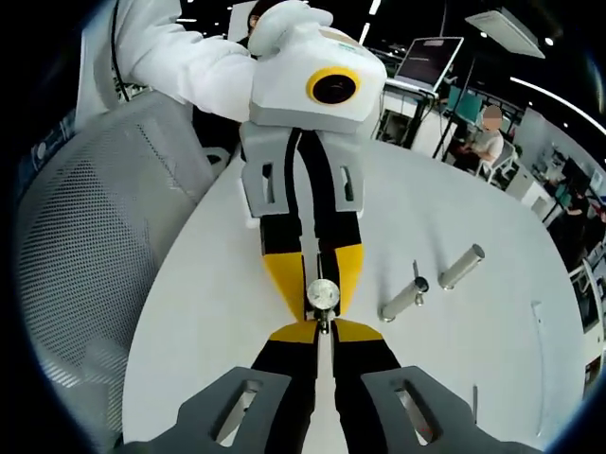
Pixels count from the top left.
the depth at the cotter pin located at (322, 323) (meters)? Maybe 0.108 meters.
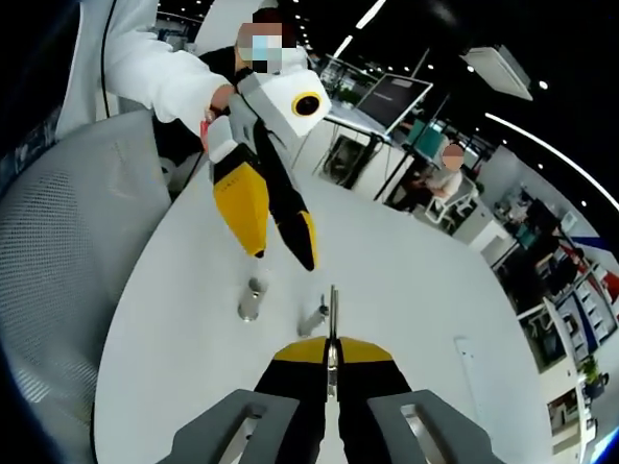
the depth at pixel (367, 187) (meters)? Maybe 2.152 meters.
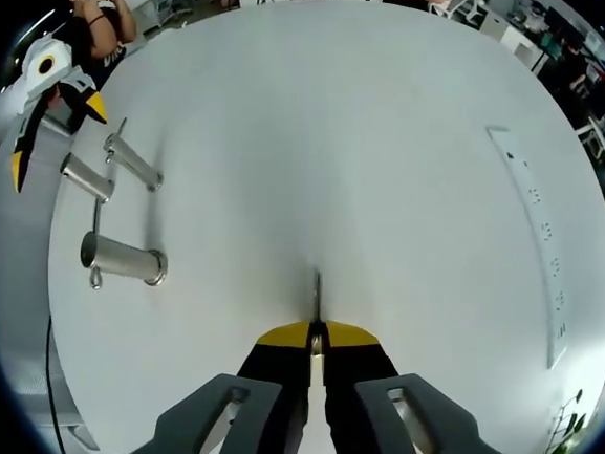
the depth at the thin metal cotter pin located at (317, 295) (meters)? Maybe 0.128 meters.
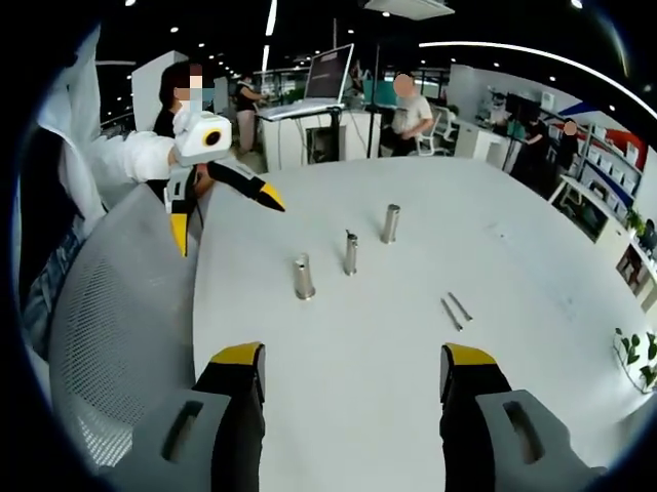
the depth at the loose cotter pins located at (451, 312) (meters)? Maybe 0.253 meters.
